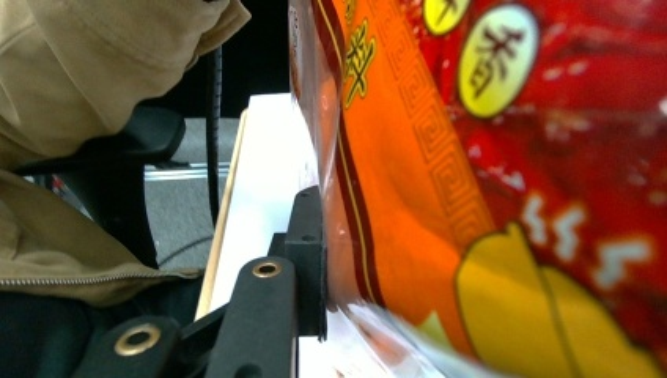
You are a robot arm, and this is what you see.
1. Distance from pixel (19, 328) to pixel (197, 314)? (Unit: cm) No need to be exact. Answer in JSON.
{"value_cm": 13}
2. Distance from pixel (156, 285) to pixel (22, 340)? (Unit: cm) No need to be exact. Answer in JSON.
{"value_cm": 11}
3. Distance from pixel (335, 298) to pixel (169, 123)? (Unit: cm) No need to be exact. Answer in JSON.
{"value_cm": 36}
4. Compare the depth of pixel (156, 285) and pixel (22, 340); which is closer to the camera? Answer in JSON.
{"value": "pixel (22, 340)"}
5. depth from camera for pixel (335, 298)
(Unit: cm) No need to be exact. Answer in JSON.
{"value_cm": 9}
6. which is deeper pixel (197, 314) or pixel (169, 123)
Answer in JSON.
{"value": "pixel (169, 123)"}
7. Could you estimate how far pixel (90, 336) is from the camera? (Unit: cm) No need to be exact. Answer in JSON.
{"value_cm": 28}
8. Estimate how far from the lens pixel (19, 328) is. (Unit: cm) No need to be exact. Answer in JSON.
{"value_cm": 24}
